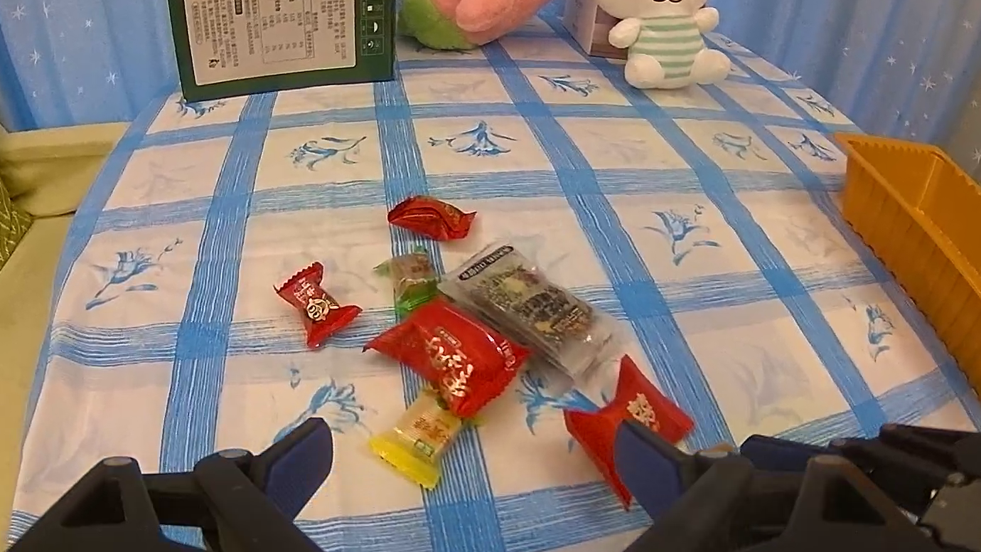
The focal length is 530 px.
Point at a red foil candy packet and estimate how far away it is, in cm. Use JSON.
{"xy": [324, 314], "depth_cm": 24.9}
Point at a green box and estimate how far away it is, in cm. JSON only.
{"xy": [269, 13], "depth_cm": 38.7}
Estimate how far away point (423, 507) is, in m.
0.201
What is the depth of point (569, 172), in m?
0.370
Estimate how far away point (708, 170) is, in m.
0.394
